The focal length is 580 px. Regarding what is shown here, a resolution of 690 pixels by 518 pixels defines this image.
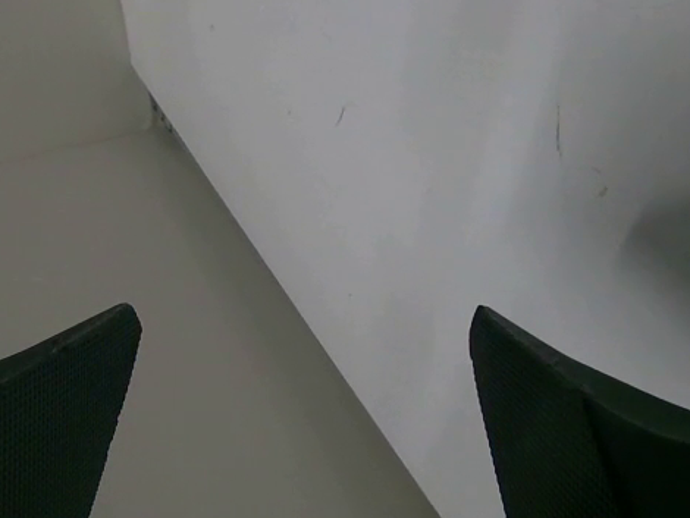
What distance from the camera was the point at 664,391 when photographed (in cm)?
16.2

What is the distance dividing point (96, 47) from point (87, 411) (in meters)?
0.62

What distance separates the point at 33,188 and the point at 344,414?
0.43 m

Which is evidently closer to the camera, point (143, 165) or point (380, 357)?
point (380, 357)

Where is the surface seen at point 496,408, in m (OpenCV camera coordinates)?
(0.032, 0.032, 0.124)

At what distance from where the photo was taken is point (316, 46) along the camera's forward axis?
270 millimetres

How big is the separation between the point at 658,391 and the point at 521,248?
2.29 inches

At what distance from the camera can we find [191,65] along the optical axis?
1.494 ft

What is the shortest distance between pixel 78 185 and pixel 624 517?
650 millimetres

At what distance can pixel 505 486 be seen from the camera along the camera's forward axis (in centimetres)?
11.9

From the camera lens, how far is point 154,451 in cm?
40.6

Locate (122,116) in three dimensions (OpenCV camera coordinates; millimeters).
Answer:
(-272, -174, 691)

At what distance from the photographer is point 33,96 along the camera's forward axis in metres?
0.62

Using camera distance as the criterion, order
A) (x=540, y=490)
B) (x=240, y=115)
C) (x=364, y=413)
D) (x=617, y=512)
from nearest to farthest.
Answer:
(x=617, y=512) < (x=540, y=490) < (x=240, y=115) < (x=364, y=413)

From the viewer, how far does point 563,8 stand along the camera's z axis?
0.15 meters

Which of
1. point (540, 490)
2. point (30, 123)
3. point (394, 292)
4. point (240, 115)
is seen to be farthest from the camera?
point (30, 123)

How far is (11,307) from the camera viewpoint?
1.616ft

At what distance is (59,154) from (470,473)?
0.60 m

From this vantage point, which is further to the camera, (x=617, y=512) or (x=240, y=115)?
(x=240, y=115)

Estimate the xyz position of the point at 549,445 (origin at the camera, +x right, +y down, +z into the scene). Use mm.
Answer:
(33, 30, 95)

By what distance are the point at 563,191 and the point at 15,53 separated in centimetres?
61.3

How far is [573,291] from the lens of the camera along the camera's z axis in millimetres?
180
